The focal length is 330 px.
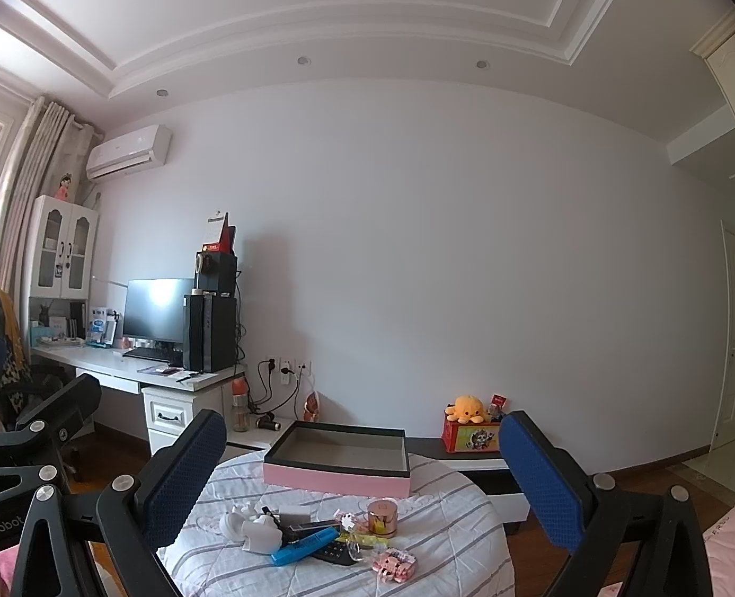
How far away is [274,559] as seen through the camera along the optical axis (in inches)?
12.09

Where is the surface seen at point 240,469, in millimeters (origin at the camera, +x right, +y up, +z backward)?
(-260, -348, -568)

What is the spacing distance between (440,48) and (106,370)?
2.449m

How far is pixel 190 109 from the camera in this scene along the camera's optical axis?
73.03 inches

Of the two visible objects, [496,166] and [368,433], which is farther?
[496,166]

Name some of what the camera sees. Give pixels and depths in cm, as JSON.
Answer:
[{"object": "round table", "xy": [420, 583], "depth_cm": 28.5}]

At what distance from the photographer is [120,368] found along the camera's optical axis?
1.221 meters

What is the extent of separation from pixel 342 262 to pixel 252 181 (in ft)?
2.454

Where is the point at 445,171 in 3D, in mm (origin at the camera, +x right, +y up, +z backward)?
(437, 718, -1707)

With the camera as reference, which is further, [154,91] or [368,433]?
[154,91]

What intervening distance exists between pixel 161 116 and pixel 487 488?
10.485ft

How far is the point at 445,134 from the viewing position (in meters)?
1.726

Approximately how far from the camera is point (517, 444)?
0.303ft

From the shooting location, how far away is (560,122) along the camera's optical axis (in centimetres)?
169.6

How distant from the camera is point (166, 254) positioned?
1760mm

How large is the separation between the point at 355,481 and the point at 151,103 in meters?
2.729

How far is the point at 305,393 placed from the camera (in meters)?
1.645
